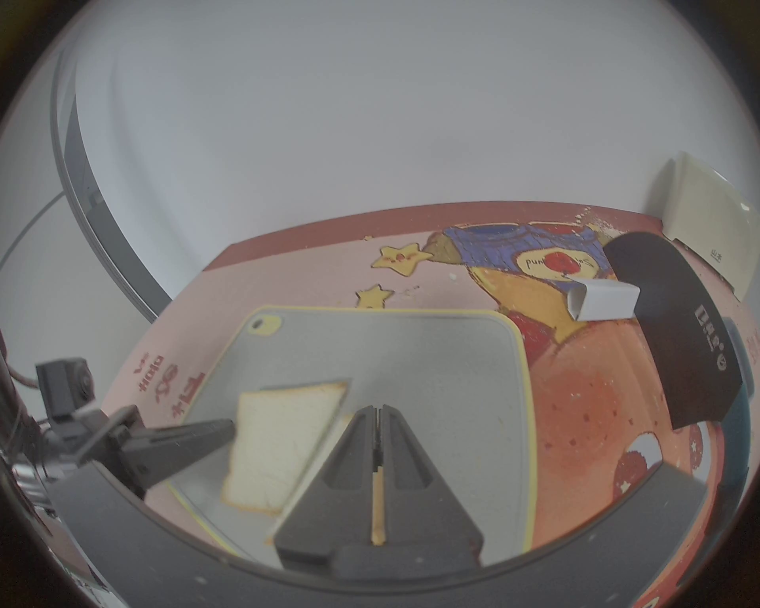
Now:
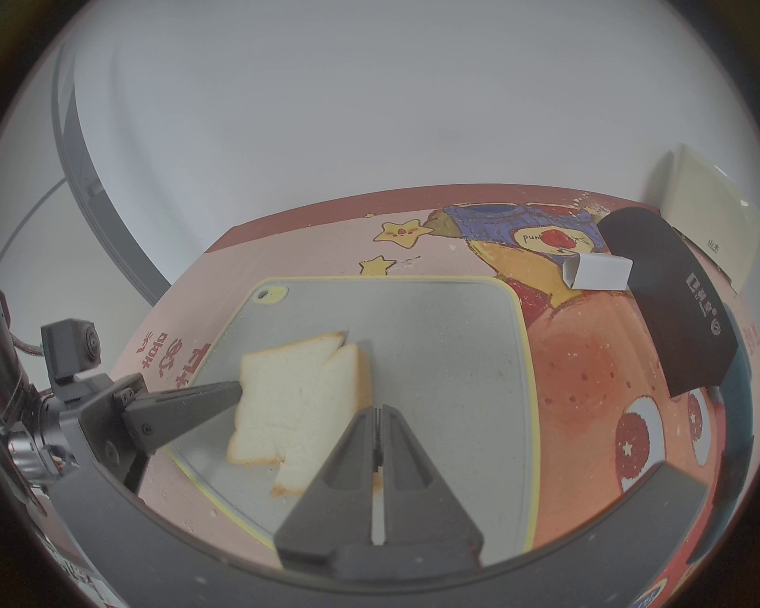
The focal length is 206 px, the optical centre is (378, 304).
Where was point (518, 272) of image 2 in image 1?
[521, 303]
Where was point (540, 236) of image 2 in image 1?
[544, 260]
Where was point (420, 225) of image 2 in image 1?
[420, 249]
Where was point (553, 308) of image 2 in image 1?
[558, 343]
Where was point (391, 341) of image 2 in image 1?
[389, 383]
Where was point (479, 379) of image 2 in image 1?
[479, 426]
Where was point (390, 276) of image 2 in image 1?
[387, 309]
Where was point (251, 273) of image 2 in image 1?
[247, 298]
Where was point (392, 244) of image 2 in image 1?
[390, 271]
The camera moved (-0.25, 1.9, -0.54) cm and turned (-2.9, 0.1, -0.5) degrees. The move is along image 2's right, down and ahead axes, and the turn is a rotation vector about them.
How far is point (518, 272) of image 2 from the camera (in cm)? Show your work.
Match in image 1: (521, 303)
Lens distortion: too large to triangulate
Depth ~ 14.5 cm
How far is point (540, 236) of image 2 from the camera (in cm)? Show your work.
Match in image 1: (544, 260)
Lens distortion: too large to triangulate
Depth ~ 16.9 cm
